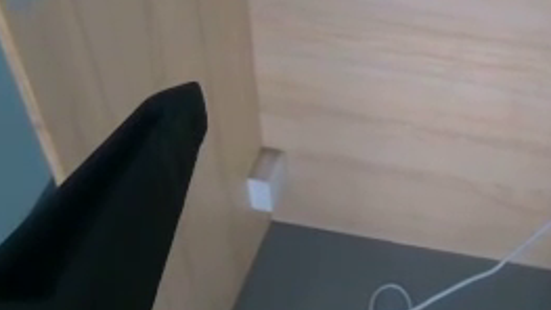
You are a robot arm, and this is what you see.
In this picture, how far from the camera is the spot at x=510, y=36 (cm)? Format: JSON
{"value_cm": 98.4}

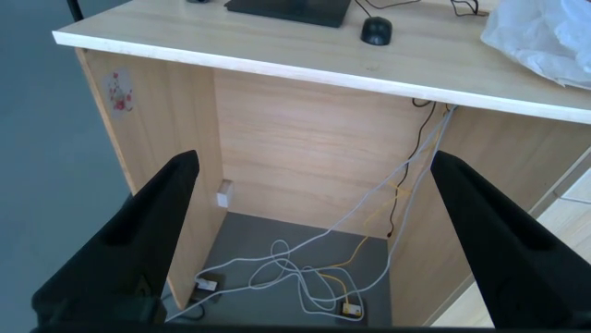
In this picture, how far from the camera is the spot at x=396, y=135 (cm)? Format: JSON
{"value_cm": 101.9}

